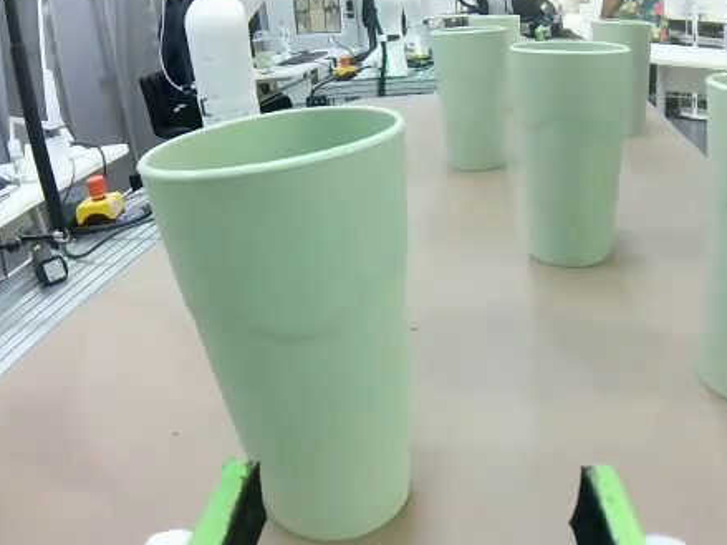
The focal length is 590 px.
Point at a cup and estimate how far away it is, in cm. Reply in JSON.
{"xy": [279, 209], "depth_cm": 15.9}
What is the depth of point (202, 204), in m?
0.159
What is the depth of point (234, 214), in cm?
15.8
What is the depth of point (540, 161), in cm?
40.8
